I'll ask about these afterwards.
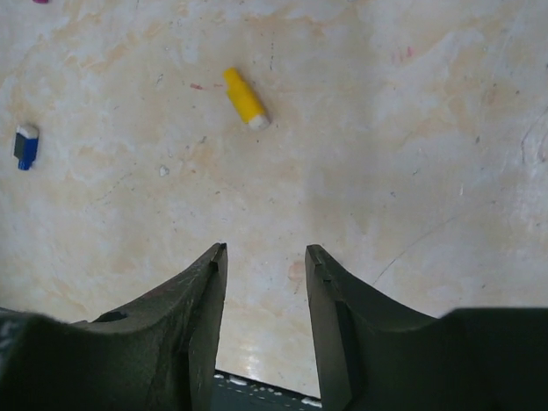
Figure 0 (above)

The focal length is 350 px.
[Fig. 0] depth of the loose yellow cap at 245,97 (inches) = 8.2
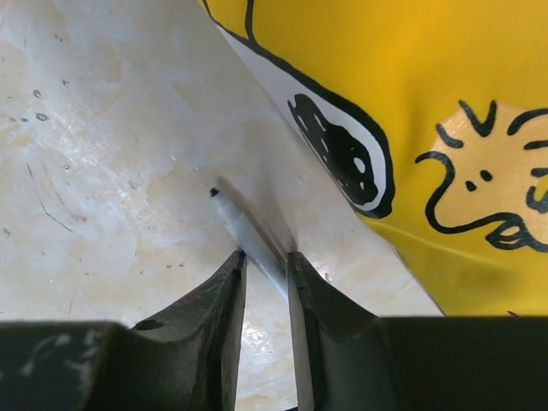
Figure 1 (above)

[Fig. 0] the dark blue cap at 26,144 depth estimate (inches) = 11.8
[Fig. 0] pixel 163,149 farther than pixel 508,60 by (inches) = 3.6
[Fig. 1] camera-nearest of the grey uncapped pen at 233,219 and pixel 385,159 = pixel 385,159
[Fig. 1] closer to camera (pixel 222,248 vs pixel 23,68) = pixel 23,68
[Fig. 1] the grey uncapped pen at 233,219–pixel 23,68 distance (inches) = 3.3
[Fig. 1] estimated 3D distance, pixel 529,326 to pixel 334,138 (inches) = 1.9
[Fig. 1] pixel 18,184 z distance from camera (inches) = 4.9
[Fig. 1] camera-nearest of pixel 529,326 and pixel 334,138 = pixel 529,326
